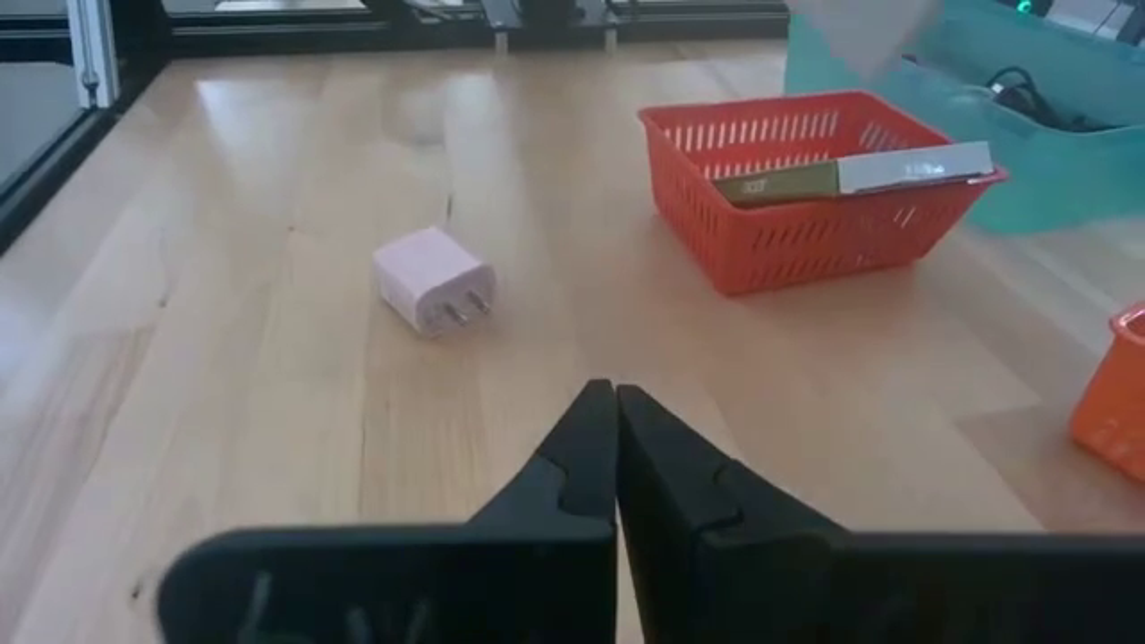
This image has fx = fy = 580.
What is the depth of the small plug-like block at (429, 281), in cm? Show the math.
Actual size ≈ 4.8 cm
Endpoints: (385, 301), (480, 260)
Size in pixels = √((480 − 385)² + (301 − 260)²) = 103 px
Distance from the camera = focal length × actual size / size in pixels = 580 × 4.8 / 103 = 27.0 cm
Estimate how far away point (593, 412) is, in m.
0.090
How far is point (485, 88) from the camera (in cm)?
47.5
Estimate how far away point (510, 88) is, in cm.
47.7
